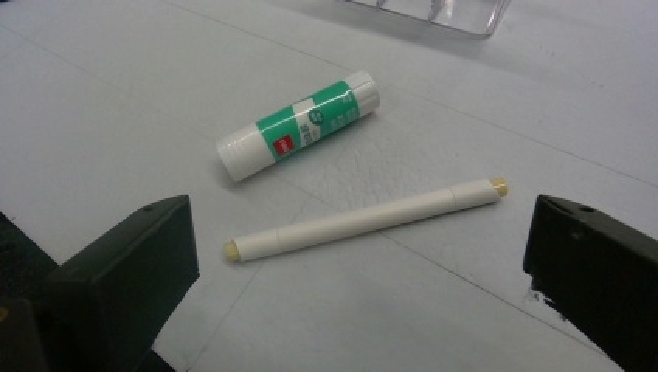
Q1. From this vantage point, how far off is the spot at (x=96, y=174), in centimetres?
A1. 21.8 cm

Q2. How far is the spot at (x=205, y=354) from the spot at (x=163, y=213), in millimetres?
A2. 114 mm

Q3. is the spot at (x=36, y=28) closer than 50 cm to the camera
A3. Yes

